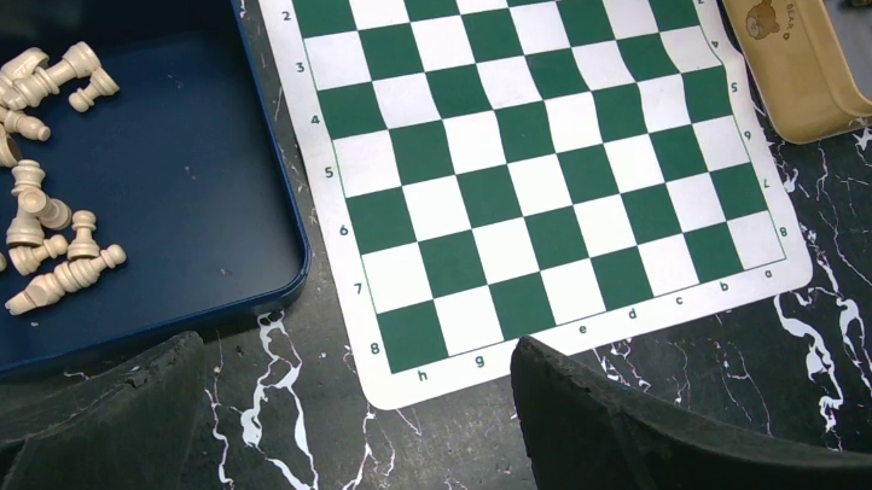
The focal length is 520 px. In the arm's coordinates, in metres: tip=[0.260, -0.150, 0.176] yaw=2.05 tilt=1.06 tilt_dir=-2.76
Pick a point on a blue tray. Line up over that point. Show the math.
Blue tray: at (162, 161)
Where the gripper would land: (316, 362)
Error right in the image ≈ -0.093 m
Error up in the image ≈ 0.118 m
Image right, in the arm's axes = (cos(yaw), sin(yaw)) = (cos(2.05), sin(2.05)) = (-0.461, 0.887)
Image up, in the arm's axes = (-sin(yaw), cos(yaw)) = (-0.887, -0.461)
Move = error right × image right + error up × image up = -0.093 × (-0.461, 0.887) + 0.118 × (-0.887, -0.461) = (-0.062, -0.137) m
Goal = tip + move = (0.260, -0.150) + (-0.062, -0.137) = (0.198, -0.287) m
Length of the move = √((-0.062)² + (-0.137)²) = 0.150 m
Lined up before the move (within 0.02 m)? 0.150 ≥ 0.02, so no
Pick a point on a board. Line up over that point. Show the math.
Board: at (553, 203)
Where the gripper would land: (316, 362)
Error right in the image ≈ 0.155 m
Error up in the image ≈ 0.104 m
Image right, in the arm's axes = (cos(yaw), sin(yaw)) = (cos(2.05), sin(2.05)) = (-0.461, 0.887)
Image up, in the arm's axes = (-sin(yaw), cos(yaw)) = (-0.887, -0.461)
Move = error right × image right + error up × image up = 0.155 × (-0.461, 0.887) + 0.104 × (-0.887, -0.461) = (-0.164, 0.090) m
Goal = tip + move = (0.260, -0.150) + (-0.164, 0.090) = (0.096, -0.060) m
Length of the move = √((-0.164)² + 0.090²) = 0.187 m
Lined up before the move (within 0.02 m)? 0.187 ≥ 0.02, so no
